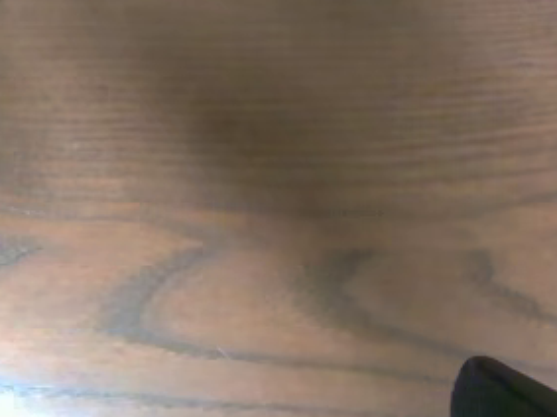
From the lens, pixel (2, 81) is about 0.285 m away.
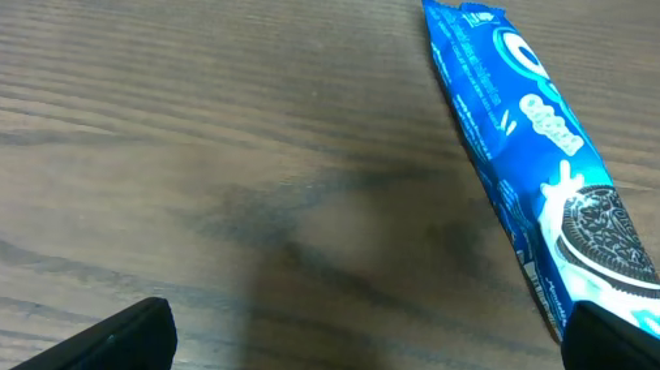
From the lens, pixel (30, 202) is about 0.209 m away.
